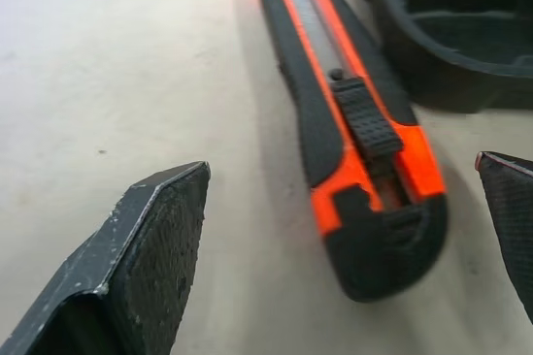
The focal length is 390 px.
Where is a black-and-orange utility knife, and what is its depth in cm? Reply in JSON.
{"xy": [374, 178], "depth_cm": 10.1}
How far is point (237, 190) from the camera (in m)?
0.107
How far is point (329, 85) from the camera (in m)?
0.112
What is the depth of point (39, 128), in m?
0.117
